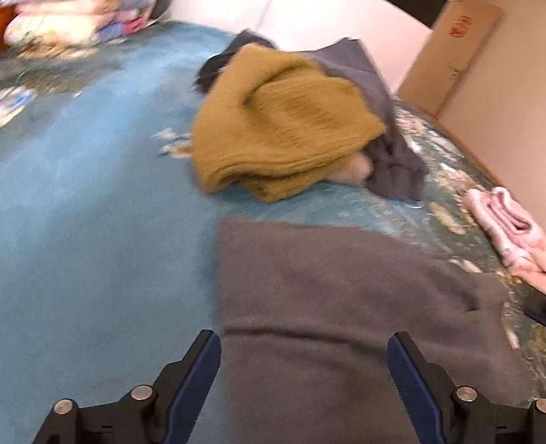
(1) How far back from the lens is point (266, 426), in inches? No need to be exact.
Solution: 6
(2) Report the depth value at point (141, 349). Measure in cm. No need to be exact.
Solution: 16
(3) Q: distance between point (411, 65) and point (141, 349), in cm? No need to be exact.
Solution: 214
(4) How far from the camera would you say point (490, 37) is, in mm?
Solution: 1936
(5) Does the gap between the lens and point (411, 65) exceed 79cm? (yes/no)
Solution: Yes.
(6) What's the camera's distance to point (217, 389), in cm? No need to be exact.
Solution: 16
